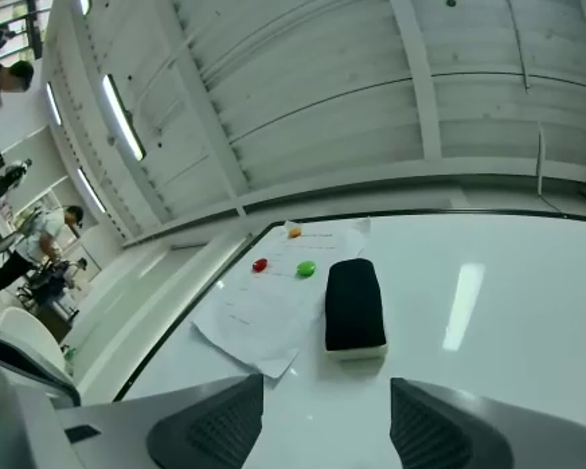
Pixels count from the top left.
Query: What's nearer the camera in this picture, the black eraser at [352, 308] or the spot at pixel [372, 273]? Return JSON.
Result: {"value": "black eraser at [352, 308]"}
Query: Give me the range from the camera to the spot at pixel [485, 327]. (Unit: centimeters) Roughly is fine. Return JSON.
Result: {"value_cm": 12}
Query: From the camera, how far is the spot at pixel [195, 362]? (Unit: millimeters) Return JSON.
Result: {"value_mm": 219}
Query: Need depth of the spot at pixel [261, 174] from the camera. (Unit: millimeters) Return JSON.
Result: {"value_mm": 1980}
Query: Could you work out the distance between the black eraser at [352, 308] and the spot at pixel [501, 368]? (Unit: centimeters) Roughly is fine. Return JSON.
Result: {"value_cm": 14}
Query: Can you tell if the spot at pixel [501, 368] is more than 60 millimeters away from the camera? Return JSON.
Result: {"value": true}
